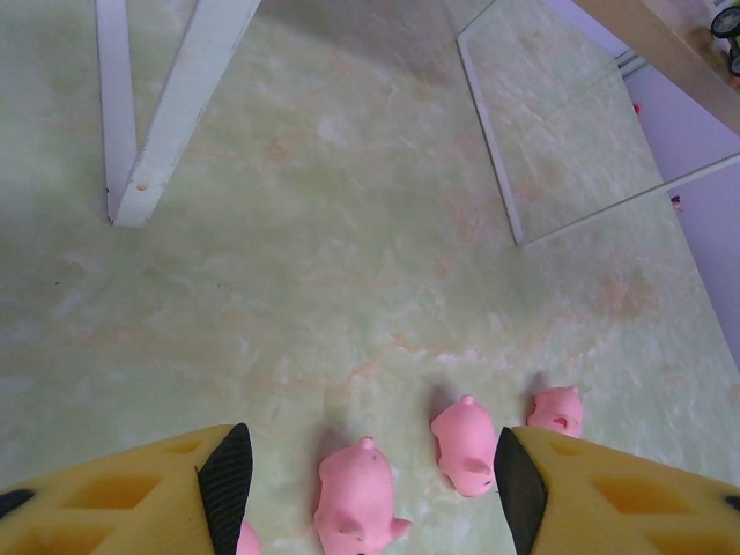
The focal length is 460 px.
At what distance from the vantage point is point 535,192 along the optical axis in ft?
1.33

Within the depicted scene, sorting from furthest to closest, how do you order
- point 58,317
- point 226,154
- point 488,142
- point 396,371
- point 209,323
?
1. point 488,142
2. point 396,371
3. point 226,154
4. point 209,323
5. point 58,317

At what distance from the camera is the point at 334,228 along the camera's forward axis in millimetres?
245

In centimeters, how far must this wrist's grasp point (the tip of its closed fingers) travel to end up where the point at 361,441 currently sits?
10.0

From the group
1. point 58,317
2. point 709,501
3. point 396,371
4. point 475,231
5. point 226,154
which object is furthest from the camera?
point 475,231

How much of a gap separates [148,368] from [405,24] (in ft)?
1.06

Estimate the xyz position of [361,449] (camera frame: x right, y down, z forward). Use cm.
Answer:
(-0.4, 7.0, 18.5)

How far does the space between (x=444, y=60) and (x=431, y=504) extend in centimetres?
33.7

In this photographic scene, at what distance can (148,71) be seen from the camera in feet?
0.68

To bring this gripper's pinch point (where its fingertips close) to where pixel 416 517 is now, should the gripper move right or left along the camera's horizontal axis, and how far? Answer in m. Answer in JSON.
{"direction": "right", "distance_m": 0.021}

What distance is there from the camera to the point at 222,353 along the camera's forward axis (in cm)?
18.5

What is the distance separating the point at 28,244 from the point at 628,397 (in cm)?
43.1

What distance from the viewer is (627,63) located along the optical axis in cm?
73.9

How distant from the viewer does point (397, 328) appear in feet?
0.82

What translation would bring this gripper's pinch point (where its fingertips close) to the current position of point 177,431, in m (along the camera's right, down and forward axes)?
(-0.072, 0.027, 0.070)

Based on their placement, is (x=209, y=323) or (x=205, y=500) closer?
(x=205, y=500)

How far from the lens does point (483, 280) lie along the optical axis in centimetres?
31.4

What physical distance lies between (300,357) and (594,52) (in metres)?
0.71

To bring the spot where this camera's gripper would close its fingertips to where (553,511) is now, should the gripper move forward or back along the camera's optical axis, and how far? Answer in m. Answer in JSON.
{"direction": "back", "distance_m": 0.027}

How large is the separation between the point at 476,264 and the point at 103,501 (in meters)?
0.28

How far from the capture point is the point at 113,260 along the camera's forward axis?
171 millimetres

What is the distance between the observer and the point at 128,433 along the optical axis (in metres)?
0.16

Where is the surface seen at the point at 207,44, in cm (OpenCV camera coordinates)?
(-3.7, -5.3, 10.3)

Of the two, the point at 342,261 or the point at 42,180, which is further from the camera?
the point at 342,261

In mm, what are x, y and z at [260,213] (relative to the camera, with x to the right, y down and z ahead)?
(-53, -31, 219)

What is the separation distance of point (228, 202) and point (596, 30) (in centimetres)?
70.0

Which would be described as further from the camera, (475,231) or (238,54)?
(475,231)
